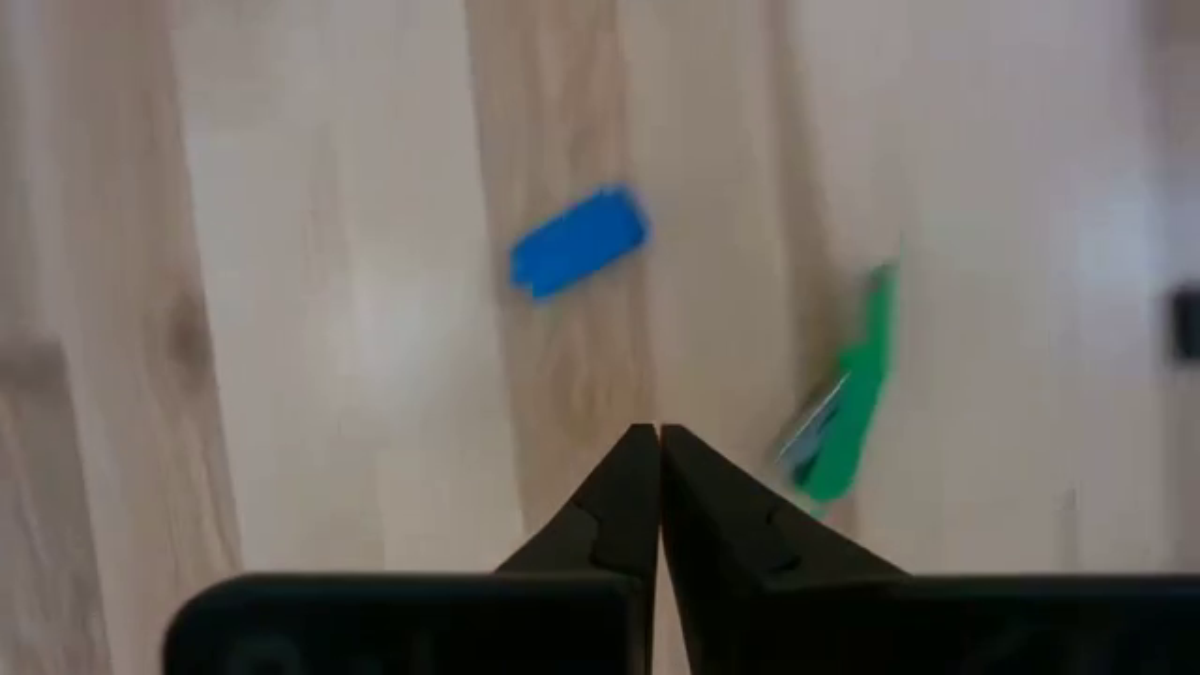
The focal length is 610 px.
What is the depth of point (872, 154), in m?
0.190
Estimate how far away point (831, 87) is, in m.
0.188
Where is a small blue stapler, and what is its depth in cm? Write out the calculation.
Location: (578, 240)
Opposite edges: (510, 283), (641, 205)
Span in pixels = √((641 − 510)² + (283 − 205)²) = 152 px
True span ≈ 4.2 cm
Depth = focal length × true span ÷ span in pixels = 610 × 4.2 ÷ 152 = 16.9 cm
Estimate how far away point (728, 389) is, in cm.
19.1
